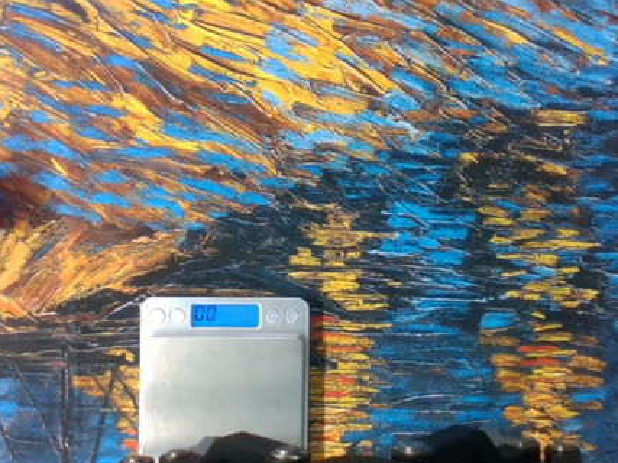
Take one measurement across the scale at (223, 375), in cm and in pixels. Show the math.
Real size ≈ 10.3 cm
Edges: (141, 376), (307, 376)
Apparent size = 307 - 141 = 166 px
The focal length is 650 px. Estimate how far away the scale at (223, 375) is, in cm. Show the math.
Depth = focal length · real size / apparent size = 650 · 10.3 / 166 = 40.3 cm
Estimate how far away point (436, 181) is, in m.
0.425
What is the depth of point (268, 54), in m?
0.423
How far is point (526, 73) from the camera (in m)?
0.426
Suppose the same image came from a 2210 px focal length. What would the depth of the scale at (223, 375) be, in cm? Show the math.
Depth = focal length · real size / apparent size = 2210 · 10.3 / 166 = 137.1 cm
